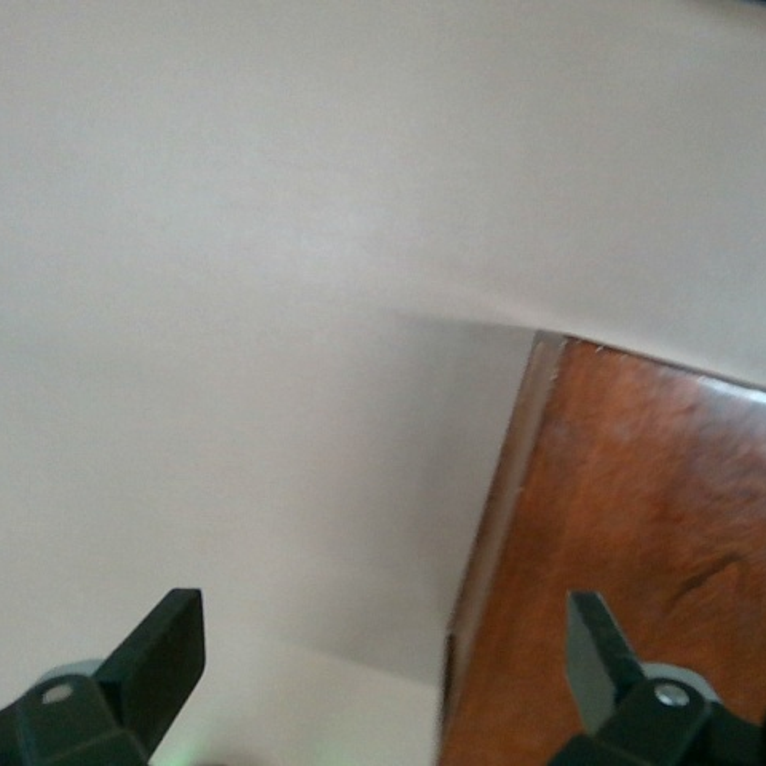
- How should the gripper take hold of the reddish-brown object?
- Gently, by its opposite sides
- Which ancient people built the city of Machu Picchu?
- The Inca built Machu Picchu in the 15th century.
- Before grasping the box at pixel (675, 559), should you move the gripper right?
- yes
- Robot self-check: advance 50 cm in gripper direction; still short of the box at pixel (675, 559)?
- no
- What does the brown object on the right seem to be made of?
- It seems to be made of polished or varnished wood.
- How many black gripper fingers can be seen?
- Two
